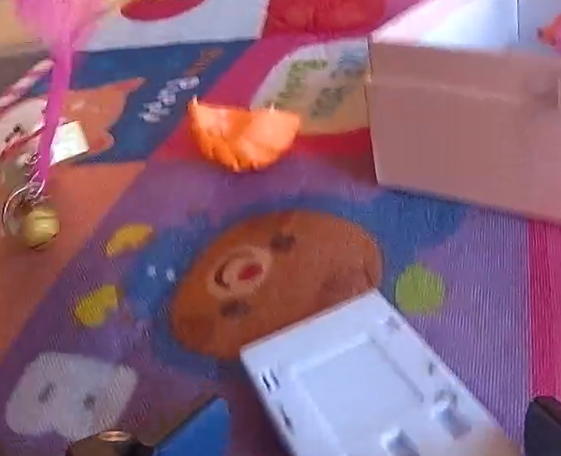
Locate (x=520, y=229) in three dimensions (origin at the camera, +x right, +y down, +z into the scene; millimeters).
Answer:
(94, 0, 232)

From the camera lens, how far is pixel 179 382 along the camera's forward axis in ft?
0.670

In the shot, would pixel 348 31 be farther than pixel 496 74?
Yes

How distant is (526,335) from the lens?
18.9 centimetres

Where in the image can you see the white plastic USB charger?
[383,420]

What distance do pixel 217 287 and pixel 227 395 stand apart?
5.5 centimetres

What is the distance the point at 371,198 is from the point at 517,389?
119 mm

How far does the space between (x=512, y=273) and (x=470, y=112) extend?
6.3 cm

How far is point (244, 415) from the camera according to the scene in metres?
0.188

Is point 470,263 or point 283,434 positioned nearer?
point 283,434

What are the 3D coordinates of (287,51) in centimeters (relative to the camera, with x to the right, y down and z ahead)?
(0.3, -13.0, 44.9)

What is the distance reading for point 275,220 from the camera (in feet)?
0.888

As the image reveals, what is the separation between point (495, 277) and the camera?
214mm

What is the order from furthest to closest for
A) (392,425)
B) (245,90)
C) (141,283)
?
(245,90) → (141,283) → (392,425)

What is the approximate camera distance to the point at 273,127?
0.310 m

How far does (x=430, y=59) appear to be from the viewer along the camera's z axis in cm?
22.4

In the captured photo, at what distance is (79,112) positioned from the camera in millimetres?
438

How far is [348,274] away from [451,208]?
0.056 meters
